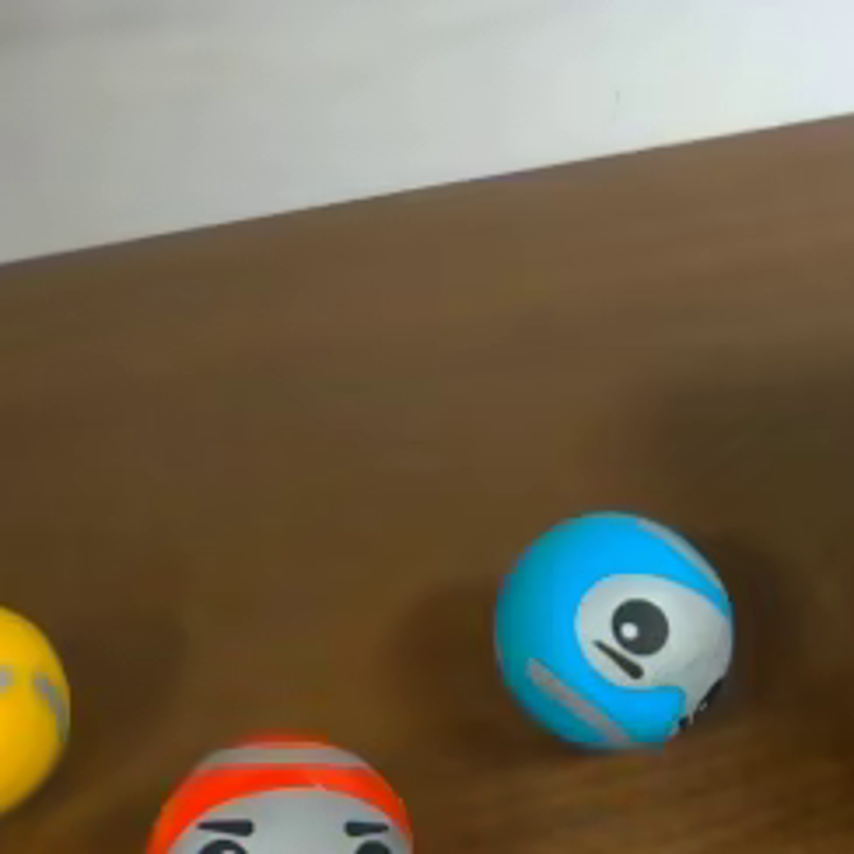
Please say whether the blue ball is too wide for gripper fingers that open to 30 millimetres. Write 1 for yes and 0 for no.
1
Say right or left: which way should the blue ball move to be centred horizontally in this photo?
left
